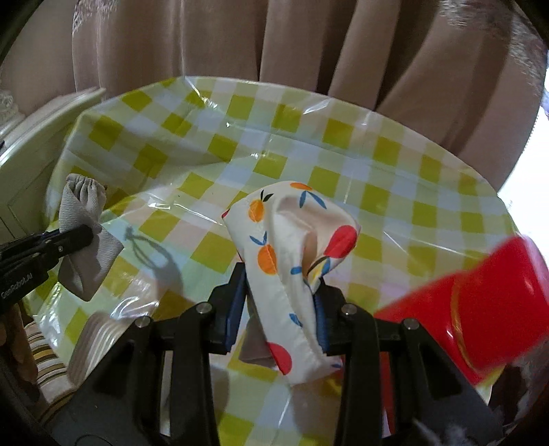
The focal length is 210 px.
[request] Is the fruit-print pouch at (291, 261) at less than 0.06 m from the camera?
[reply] no
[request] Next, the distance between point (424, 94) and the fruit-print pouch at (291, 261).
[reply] That's roughly 0.453 m.
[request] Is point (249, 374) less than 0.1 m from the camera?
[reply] no
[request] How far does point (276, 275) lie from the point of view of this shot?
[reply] Close to 0.097 m.
